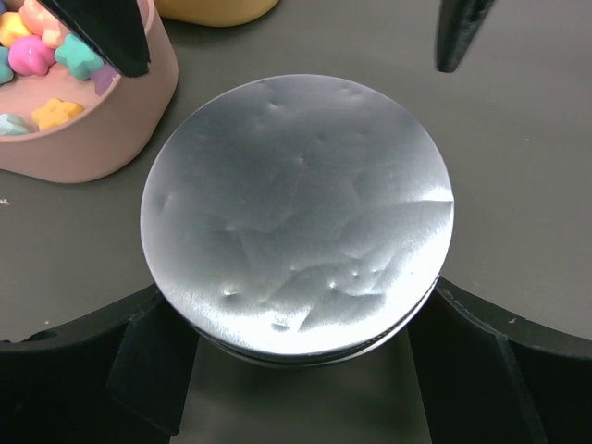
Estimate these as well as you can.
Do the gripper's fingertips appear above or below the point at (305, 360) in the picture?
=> The gripper's fingertips appear above the point at (305, 360) in the picture.
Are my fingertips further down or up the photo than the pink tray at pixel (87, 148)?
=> In the photo, the fingertips appear further down.
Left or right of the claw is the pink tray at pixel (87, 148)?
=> left
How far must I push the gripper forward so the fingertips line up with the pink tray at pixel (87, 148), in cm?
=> Looks like 3.9 cm.
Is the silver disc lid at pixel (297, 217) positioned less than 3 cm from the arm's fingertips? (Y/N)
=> N
